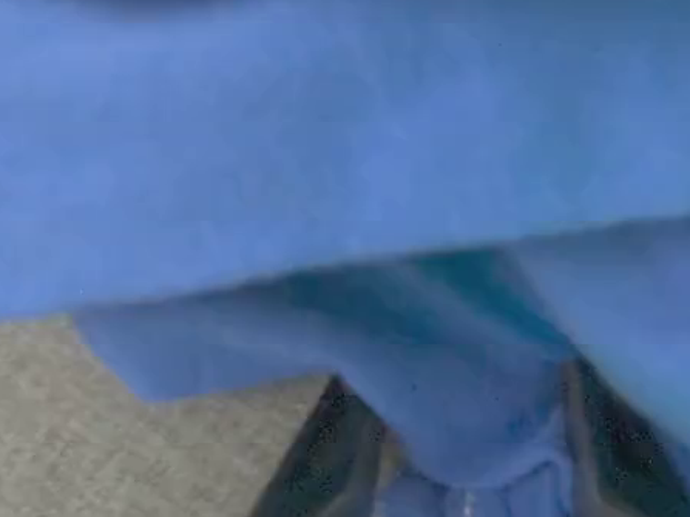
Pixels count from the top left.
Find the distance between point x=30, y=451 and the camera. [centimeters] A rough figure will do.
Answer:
11cm.
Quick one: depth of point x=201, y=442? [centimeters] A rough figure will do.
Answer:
Maybe 10cm.
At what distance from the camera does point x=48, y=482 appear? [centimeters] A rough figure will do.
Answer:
Around 11cm.
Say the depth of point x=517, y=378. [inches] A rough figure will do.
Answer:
3in or so.
